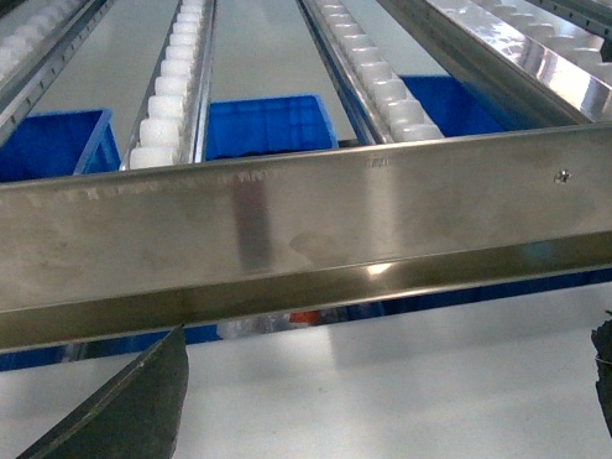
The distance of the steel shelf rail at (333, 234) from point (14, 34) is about 42 cm.
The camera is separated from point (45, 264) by 22 cm.
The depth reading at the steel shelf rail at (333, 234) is 24 cm.
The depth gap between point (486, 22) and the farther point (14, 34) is 8 cm.
